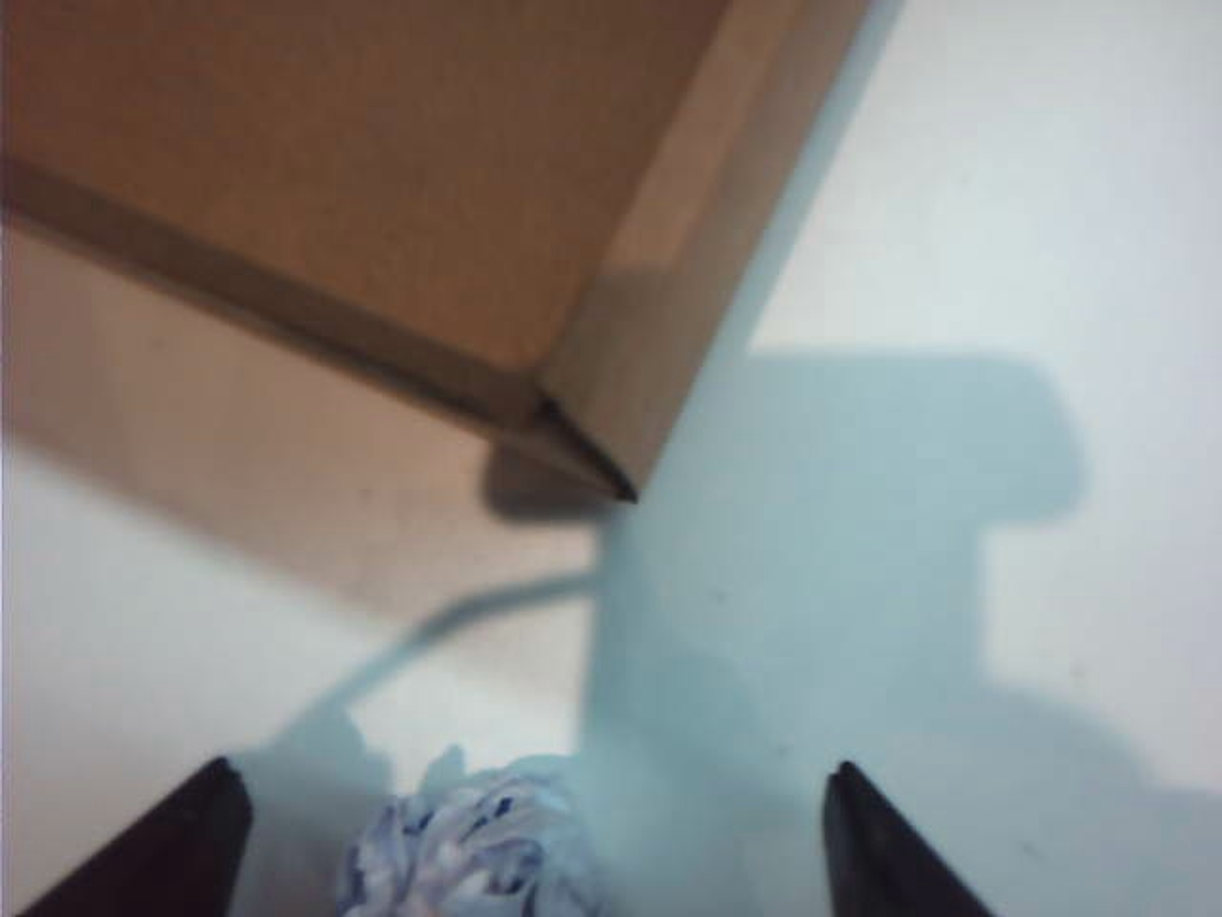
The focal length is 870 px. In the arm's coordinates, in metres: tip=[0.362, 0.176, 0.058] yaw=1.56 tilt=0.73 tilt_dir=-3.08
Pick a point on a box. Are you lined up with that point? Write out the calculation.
Box: pixel (575, 409)
Where the gripper would land, going straight down: (573, 754)
Offset right in the picture ≈ 0.008 m
Offset up in the picture ≈ 0.034 m
Picture right, in the arm's axes = (cos(yaw), sin(yaw)) = (cos(1.56), sin(1.56)) = (0.011, 1.000)
Picture up, in the arm's axes = (-sin(yaw), cos(yaw)) = (-1.000, 0.011)
Move = offset right × picture right + offset up × picture up = 0.008 × (0.011, 1.000) + 0.034 × (-1.000, 0.011) = (-0.034, 0.008) m
Target = tip + move = (0.362, 0.176) + (-0.034, 0.008) = (0.328, 0.184) m
Distance to move = √((-0.034)² + 0.008²) = 0.035 m
Lined up (within 0.02 m)? 0.035 ≥ 0.02, so no
